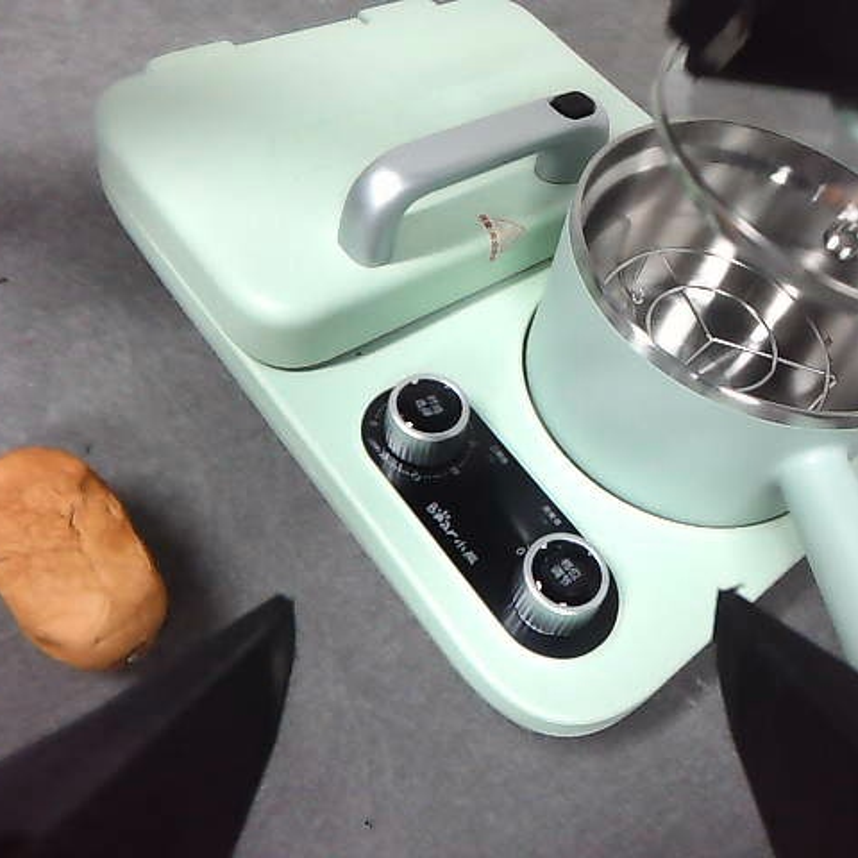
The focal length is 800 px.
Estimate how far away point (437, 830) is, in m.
0.308
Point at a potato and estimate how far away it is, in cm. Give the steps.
Pixel: (63, 553)
Endpoints: (3, 455), (128, 663)
Span in pixels = sqrt((128 - 3)**2 + (663 - 455)**2) = 243 px
Physical span ~ 9.3 cm
Depth = focal length * physical span / span in pixels = 800 * 9.3 / 243 = 30.6 cm
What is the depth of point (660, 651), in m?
0.307
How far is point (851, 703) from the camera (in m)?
0.087
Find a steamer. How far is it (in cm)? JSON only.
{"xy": [667, 419], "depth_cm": 29.2}
